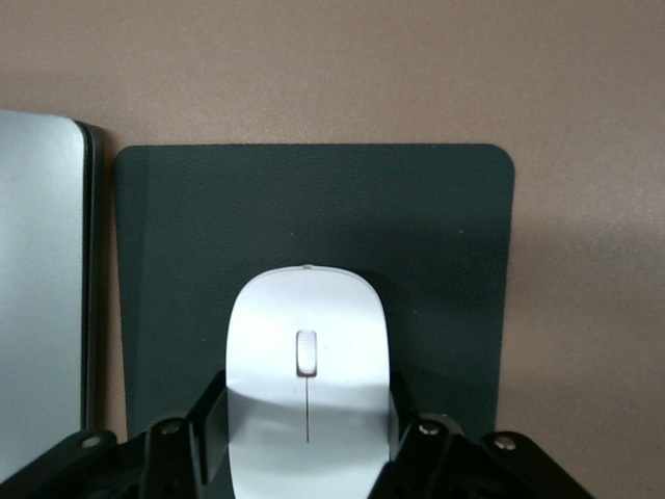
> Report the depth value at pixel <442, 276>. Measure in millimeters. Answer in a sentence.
The scene depth at pixel <442, 276> is 156 mm.
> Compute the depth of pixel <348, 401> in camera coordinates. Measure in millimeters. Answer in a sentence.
From the lens, pixel <348, 401> is about 148 mm away.
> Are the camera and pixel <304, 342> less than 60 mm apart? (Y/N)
N.
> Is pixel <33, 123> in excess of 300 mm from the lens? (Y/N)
N.
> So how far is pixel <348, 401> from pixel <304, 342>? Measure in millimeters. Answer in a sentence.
In the real scene, pixel <348, 401> and pixel <304, 342> are separated by 27 mm, point to point.
